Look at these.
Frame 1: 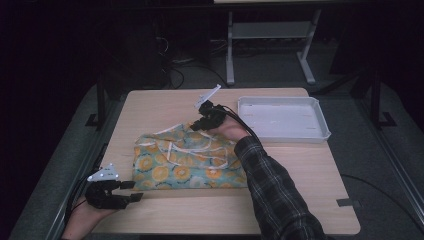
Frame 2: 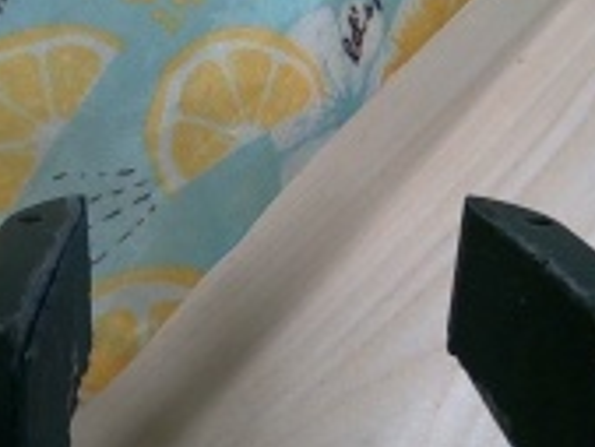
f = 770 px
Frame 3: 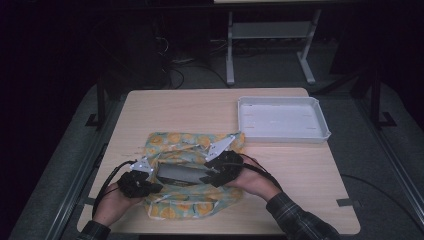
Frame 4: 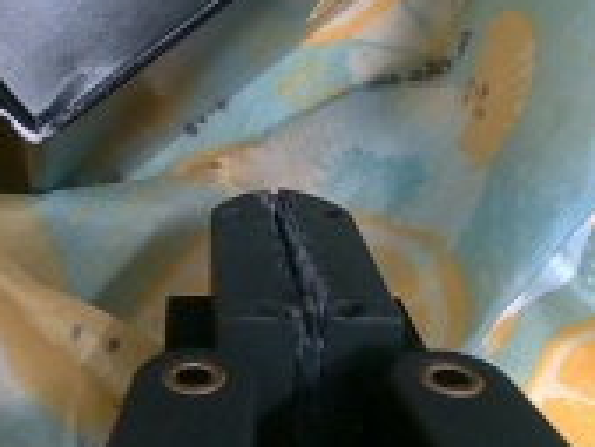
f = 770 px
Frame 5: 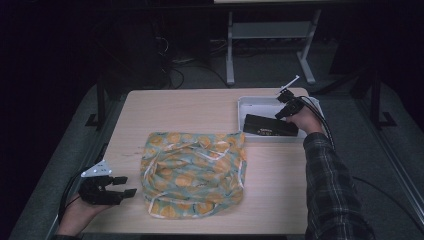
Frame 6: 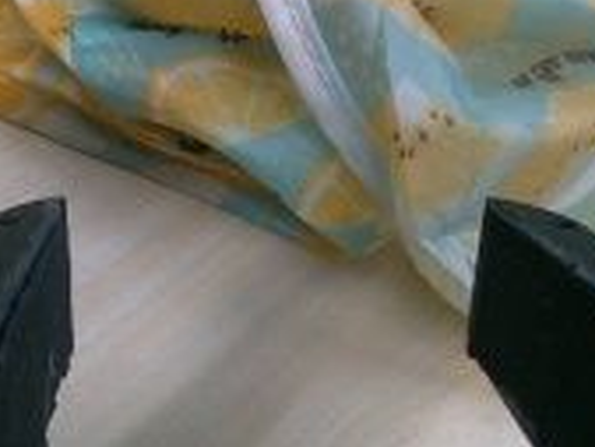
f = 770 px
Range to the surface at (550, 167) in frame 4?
Close to 0.116 m.
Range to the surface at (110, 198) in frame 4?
Estimated at 0.098 m.
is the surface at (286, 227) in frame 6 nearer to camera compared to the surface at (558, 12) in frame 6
no
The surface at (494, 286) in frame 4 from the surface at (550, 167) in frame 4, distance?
approx 0.026 m
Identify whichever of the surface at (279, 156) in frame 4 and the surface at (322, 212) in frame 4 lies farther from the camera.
the surface at (279, 156) in frame 4
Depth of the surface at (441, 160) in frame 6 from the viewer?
About 0.127 m.
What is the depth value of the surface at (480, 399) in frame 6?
Maybe 0.167 m.
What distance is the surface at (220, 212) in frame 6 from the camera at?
Roughly 0.169 m from the viewpoint.
